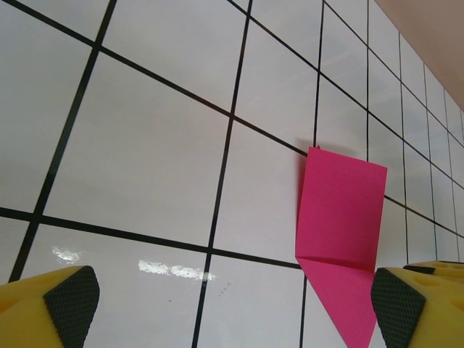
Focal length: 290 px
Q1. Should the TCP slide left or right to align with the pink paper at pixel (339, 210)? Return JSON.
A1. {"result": "right"}

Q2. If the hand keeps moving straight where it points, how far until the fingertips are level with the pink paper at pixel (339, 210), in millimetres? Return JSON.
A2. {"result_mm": 151}

